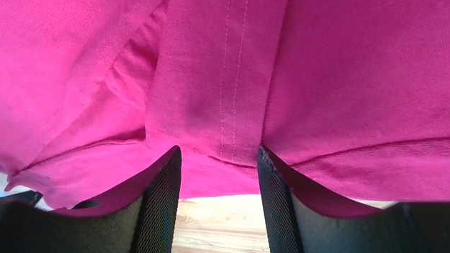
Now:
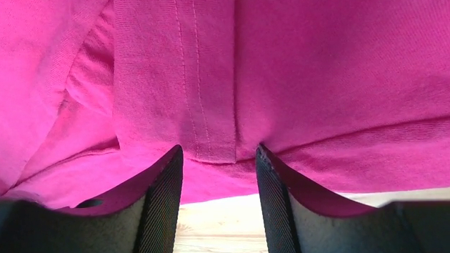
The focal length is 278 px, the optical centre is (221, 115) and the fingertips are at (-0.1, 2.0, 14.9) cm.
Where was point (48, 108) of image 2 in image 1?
[83, 97]
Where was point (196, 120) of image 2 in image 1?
[226, 121]
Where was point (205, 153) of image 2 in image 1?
[228, 154]
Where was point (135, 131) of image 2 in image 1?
[165, 125]
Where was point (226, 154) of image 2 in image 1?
[249, 156]
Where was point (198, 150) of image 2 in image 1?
[223, 150]
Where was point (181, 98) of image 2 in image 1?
[216, 99]
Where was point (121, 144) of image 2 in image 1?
[148, 135]
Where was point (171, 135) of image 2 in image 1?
[198, 132]
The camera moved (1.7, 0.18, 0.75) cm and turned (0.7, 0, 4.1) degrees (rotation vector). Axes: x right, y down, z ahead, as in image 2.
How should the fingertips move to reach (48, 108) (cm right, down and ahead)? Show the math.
Same point in image 1: (83, 97)
Lens distortion: small
Corrected for the turn = (83, 97) rotated by (-0.7, 0, -4.1) degrees = (82, 110)
Parallax in x = 82 - 48 = 34 px
Pixels from centre = 82 - 221 = -139 px
Depth = (focal length * move right - pixels from centre * move ahead) / parallax = (278 * 1.7 - (-139) * 0.75) / 34 = (472.6 - (-104.25)) / 34 = 576.85 / 34 = 17.0 cm
Right of the camera = (x - centre x) * depth / focal length = (48 - 221) * 17.0 / 278 = -10.6 cm
Down from the camera = (y - centre y) * depth / focal length = (108 - 115) * 17.0 / 278 = -0.4 cm
From the fingertips = (right, down, depth) - fingertips = (-10.6, -0.4, 17.0) - (-0.1, 2.0, 14.9) = (-10.5, -2.4, 2.1) cm
Between the fingers? no
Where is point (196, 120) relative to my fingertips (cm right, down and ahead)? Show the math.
Same point in image 1: (226, 121)
Lens distortion: small
Corrected for the turn = (226, 121) rotated by (-0.7, 0, -4.1) degrees = (227, 124)
Parallax in x = 227 - 196 = 31 px
Pixels from centre = 227 - 221 = 6 px
Depth = (focal length * move right - pixels from centre * move ahead) / parallax = (278 * 1.7 - 6 * 0.75) / 31 = (472.6 - 4.5) / 31 = 468.1 / 31 = 15.1 cm
Right of the camera = (x - centre x) * depth / focal length = (196 - 221) * 15.1 / 278 = -1.4 cm
Down from the camera = (y - centre y) * depth / focal length = (120 - 115) * 15.1 / 278 = 0.3 cm
From the fingertips = (right, down, depth) - fingertips = (-1.4, 0.3, 15.1) - (-0.1, 2.0, 14.9) = (-1.3, -1.7, 0.2) cm
Between the fingers? maybe
